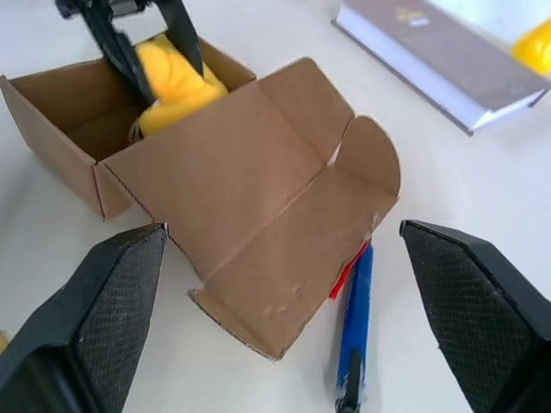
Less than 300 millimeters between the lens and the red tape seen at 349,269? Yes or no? Yes
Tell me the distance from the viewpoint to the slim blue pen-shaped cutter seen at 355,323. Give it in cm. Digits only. 18.8
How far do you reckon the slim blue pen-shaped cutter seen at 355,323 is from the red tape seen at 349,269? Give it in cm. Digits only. 4.1
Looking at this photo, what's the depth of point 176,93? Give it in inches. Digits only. 8.9
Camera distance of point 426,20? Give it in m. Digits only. 0.481
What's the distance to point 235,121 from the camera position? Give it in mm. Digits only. 229
